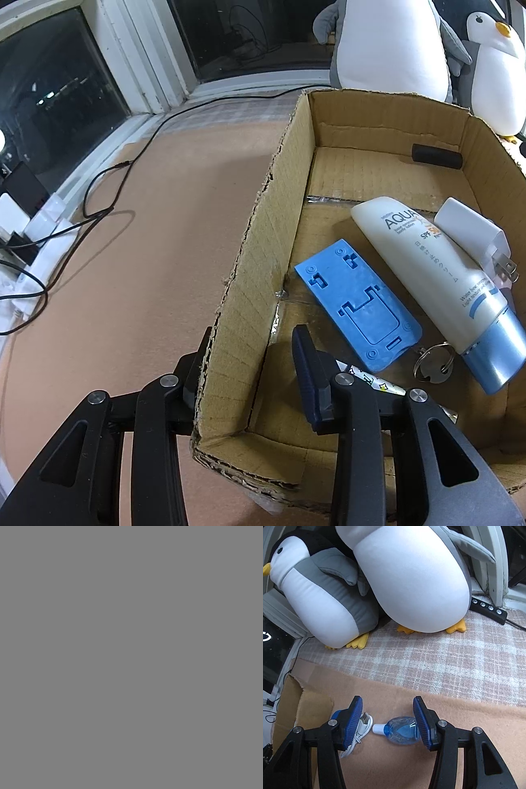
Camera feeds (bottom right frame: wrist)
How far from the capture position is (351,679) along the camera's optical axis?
19.8 cm

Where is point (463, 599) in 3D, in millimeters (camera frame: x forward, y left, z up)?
(110, -75, 64)

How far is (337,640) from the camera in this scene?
217 millimetres

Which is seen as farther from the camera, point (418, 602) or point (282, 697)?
point (282, 697)

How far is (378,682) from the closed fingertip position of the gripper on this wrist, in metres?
0.048

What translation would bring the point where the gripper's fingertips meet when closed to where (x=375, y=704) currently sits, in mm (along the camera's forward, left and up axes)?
(29, 19, -17)

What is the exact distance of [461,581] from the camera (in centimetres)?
9.5

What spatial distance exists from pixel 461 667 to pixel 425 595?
8.8 cm

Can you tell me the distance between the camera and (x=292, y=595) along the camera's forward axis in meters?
0.140

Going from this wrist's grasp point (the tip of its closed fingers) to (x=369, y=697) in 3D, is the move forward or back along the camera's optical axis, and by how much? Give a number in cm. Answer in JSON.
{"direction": "forward", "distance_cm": 4.0}

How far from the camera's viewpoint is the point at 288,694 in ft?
0.737

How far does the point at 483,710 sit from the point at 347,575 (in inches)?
8.83

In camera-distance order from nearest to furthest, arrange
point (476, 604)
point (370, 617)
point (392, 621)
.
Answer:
point (476, 604)
point (370, 617)
point (392, 621)

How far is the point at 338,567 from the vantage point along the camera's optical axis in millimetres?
127

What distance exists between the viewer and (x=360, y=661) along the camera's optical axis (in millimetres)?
212

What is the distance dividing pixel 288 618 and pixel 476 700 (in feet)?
2.283

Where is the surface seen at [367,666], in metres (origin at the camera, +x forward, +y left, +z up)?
(0.198, 0.043, -0.014)

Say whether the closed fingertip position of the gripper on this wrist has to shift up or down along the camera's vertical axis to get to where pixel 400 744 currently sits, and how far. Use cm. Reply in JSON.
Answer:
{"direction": "down", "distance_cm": 5.1}

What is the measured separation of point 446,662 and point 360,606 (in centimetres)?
15.1

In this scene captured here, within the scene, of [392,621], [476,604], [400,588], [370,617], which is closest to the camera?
[400,588]

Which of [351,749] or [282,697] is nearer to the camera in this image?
[351,749]

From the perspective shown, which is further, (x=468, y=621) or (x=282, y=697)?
(x=282, y=697)

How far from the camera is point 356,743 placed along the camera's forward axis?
0.136m

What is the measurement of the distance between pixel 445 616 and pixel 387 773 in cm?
19.4

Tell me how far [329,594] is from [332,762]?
0.200 meters

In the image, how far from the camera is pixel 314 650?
35.3 cm

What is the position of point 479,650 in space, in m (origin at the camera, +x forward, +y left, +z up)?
(0.127, -0.104, 0.011)
